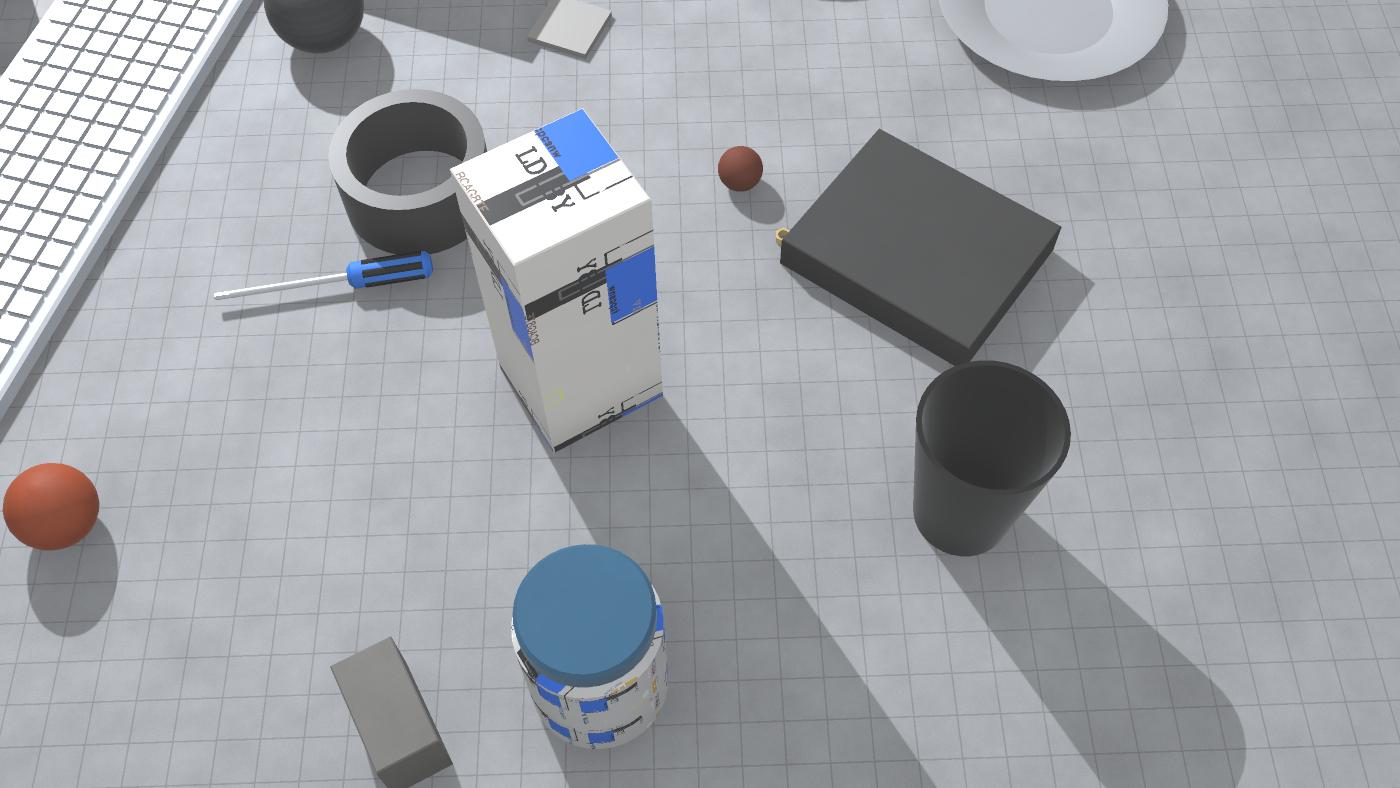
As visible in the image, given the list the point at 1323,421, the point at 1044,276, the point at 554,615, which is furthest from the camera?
the point at 1044,276

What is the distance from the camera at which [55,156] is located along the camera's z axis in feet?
2.960

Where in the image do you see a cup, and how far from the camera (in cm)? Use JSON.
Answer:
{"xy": [983, 448], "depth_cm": 77.5}

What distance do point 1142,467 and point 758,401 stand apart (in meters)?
0.228

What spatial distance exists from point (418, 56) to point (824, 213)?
0.321m

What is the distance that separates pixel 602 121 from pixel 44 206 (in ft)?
1.196

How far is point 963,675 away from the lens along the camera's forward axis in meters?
0.741

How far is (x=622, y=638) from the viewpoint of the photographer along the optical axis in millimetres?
635

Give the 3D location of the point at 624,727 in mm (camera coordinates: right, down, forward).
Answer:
(-38, 169, 694)

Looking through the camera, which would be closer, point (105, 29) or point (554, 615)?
point (554, 615)

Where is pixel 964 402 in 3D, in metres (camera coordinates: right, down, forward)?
(0.143, 0.005, 0.742)

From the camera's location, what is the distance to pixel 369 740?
0.680 m

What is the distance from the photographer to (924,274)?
0.840 metres

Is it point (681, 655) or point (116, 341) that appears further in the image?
point (116, 341)

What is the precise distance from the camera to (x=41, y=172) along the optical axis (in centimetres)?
89.6

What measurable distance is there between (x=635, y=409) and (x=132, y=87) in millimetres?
424

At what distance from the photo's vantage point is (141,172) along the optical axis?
905 millimetres

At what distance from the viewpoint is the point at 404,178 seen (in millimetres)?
913
